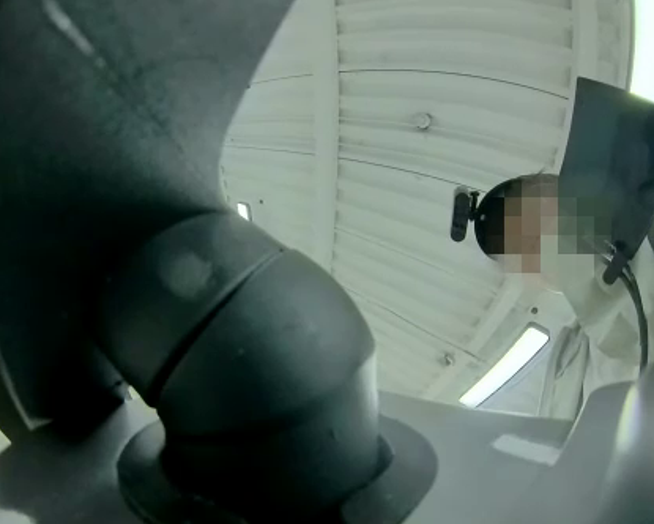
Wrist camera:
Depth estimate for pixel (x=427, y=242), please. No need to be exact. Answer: About 75 inches from the camera.
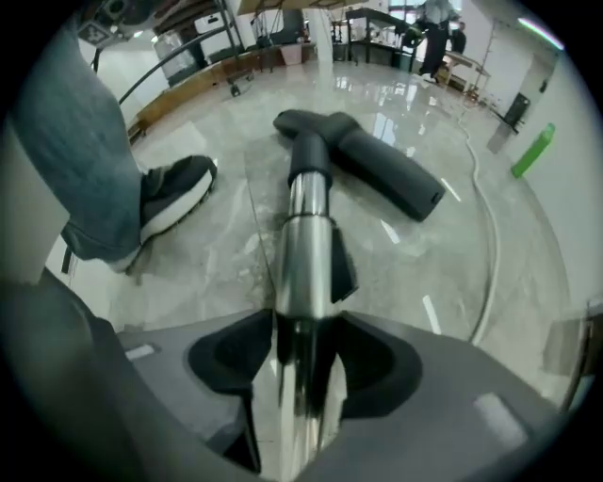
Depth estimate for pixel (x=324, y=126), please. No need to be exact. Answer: About 6 inches from the camera.
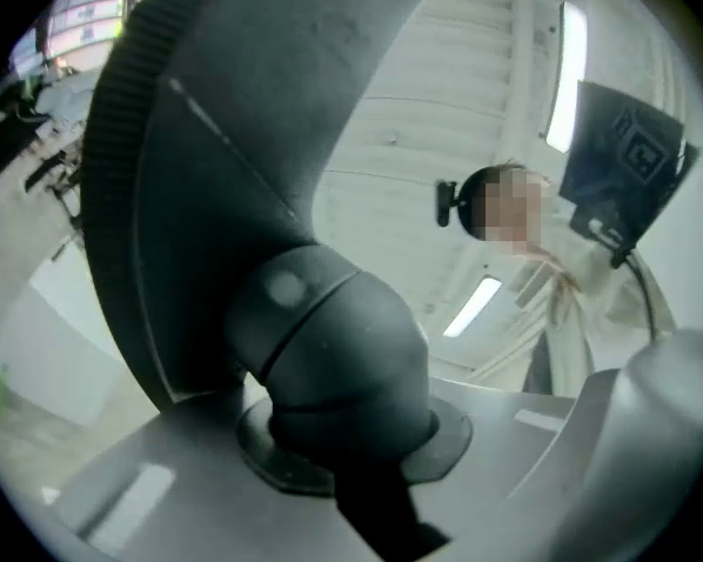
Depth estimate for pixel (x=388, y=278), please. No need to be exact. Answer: About 92 inches from the camera.
